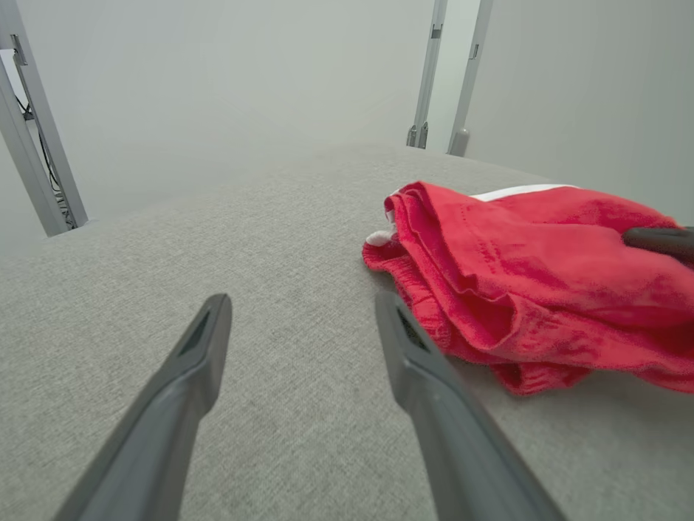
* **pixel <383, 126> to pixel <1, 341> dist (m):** 0.98
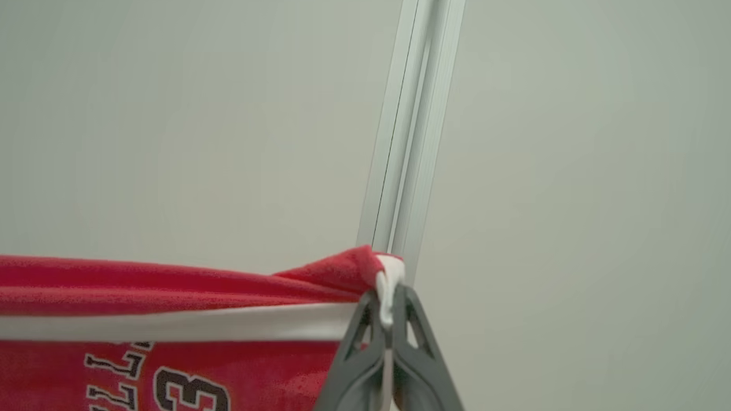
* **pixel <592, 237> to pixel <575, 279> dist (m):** 0.05
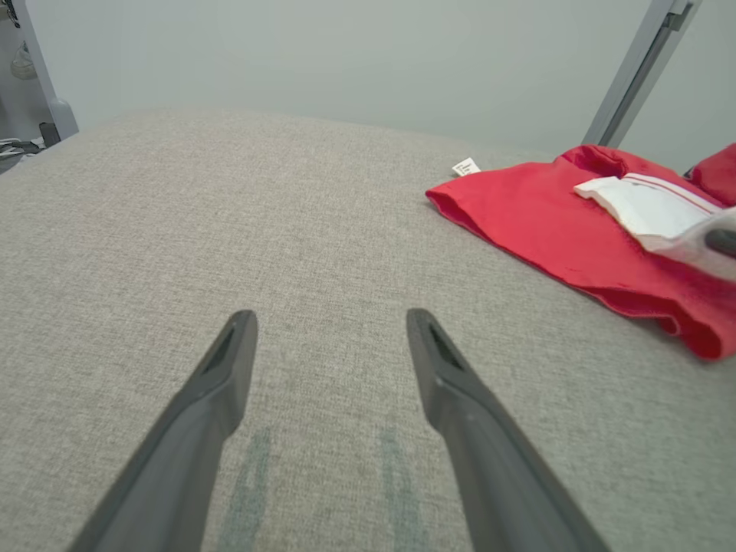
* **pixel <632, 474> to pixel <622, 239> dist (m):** 0.15
